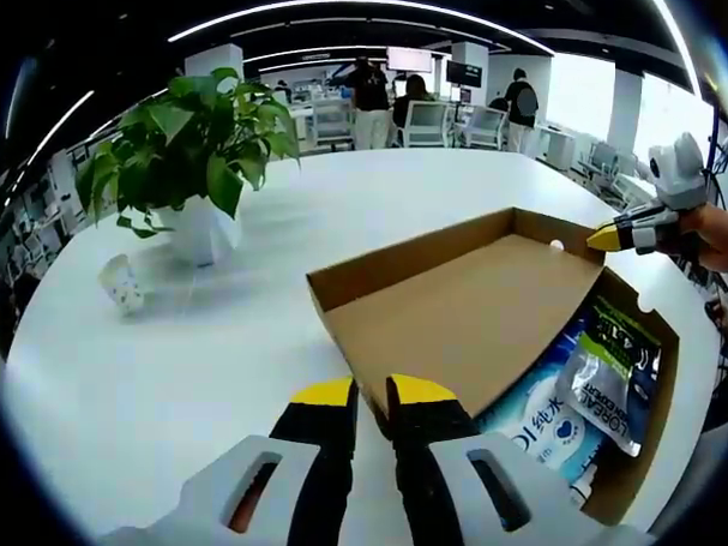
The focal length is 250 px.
Query: How much farther into the scene does the spot at (312, 69) lie than the spot at (435, 135)? Roughly is fine. Write numbers in words.
Result: seven feet
Query: Of the blue-and-white soft pack located at (534, 418) and the spot at (545, 244), is the latter farther from the camera? Reply YES or NO.
Result: YES
Query: What's the distance to the spot at (480, 177) from the camera position? Roughly is fine. Write numbers in words.
Result: two feet
